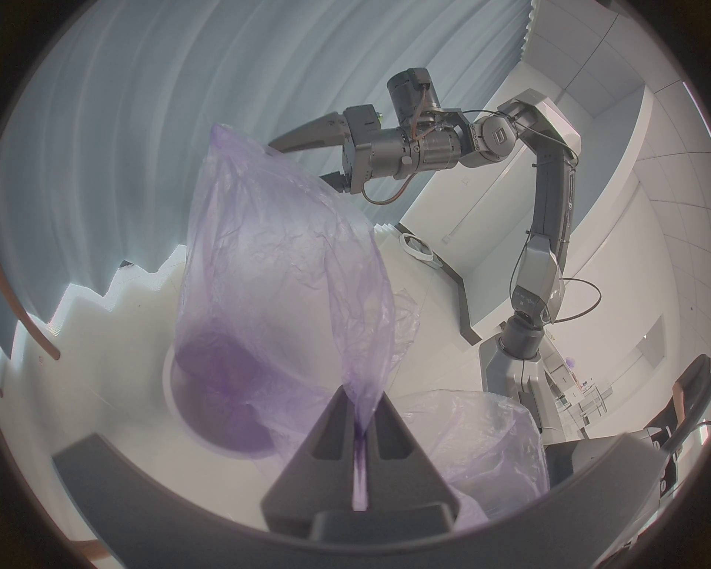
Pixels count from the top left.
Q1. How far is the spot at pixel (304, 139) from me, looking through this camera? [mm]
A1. Close to 145 mm.

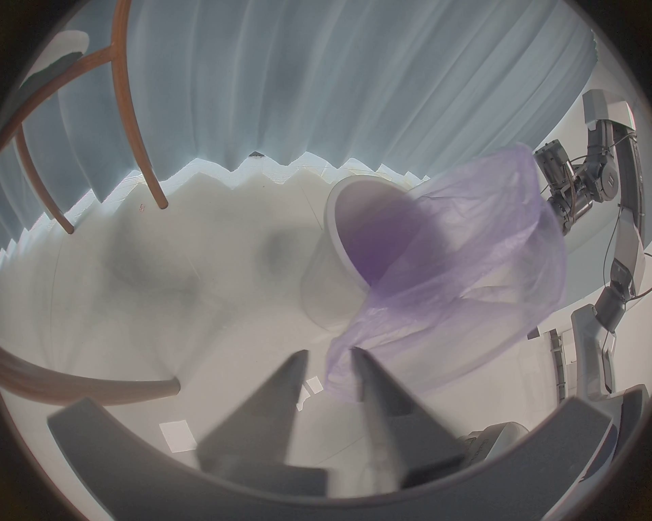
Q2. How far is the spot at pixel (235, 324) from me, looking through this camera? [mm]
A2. Close to 309 mm.

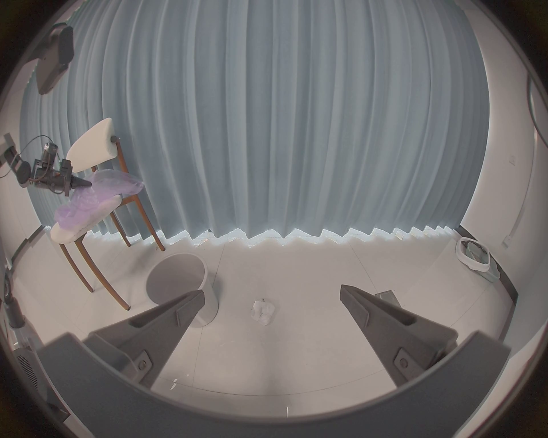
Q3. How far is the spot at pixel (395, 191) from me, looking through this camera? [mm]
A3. Close to 721 mm.

